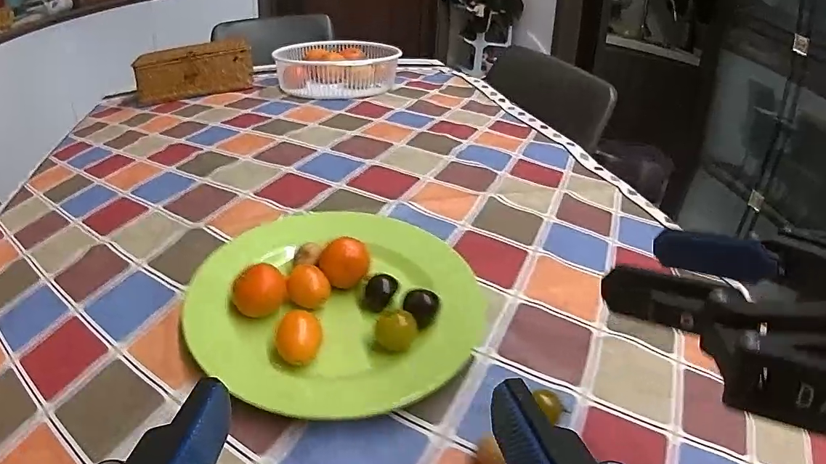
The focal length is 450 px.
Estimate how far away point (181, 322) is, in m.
0.326
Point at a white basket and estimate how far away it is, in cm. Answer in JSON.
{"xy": [302, 78], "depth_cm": 76.1}
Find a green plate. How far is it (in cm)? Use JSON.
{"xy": [351, 379], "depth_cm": 27.4}
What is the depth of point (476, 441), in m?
0.247
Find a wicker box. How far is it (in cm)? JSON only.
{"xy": [221, 64], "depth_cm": 81.9}
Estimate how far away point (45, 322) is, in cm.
31.8
